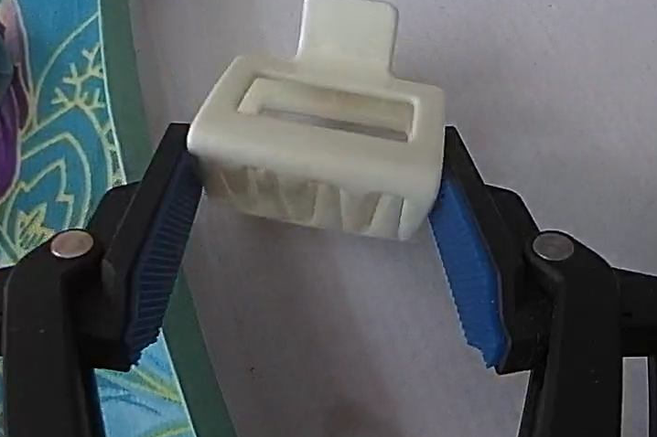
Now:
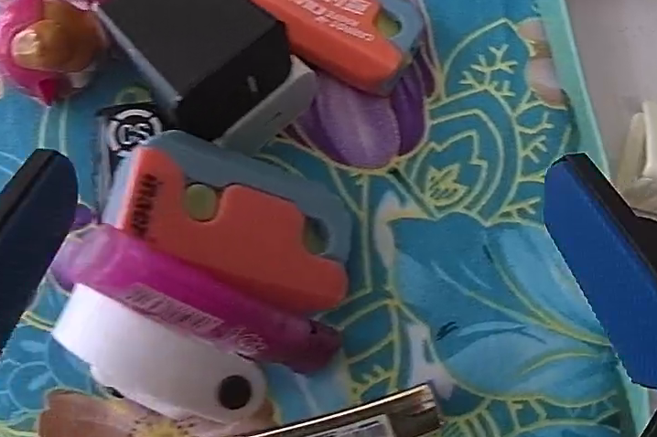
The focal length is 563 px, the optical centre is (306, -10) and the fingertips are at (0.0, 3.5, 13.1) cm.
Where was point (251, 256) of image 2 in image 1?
out of view
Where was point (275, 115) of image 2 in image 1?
out of view
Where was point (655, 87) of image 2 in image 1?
[289, 43]
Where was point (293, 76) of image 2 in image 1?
out of view
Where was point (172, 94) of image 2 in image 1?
out of view
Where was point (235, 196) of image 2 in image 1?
out of view
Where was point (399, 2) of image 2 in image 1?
out of view
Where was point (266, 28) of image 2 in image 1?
out of view
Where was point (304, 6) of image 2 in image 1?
out of view
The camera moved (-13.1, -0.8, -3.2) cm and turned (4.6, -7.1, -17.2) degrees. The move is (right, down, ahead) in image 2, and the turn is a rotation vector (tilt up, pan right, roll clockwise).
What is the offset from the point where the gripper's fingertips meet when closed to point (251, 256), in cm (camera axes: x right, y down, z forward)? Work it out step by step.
Match in image 1: out of view, so can't triangulate
Depth ≈ 13.7 cm
Right of the camera ≈ -1.5 cm
Down from the camera ≈ 7.1 cm
Offset = (right, down, depth) − fingertips = (-1.5, 7.1, 13.7) − (0.0, 3.5, 13.1) = (-1.5, 3.6, 0.6) cm
Would closing now pinch that exact spot? no
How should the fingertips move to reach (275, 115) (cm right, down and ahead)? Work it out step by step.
Match in image 1: out of view, so can't triangulate
Depth ≈ 18.9 cm
Right of the camera = (x − centre x) × depth / focal length = (275 − 306) × 18.9 / 563 = -1.0 cm
Down from the camera = (y − centre y) × depth / focal length = (115 − (-10)) × 18.9 / 563 = 4.2 cm
Offset = (right, down, depth) − fingertips = (-1.0, 4.2, 18.9) − (0.0, 3.5, 13.1) = (-1.0, 0.7, 5.8) cm
Would closing now pinch that exact spot? no
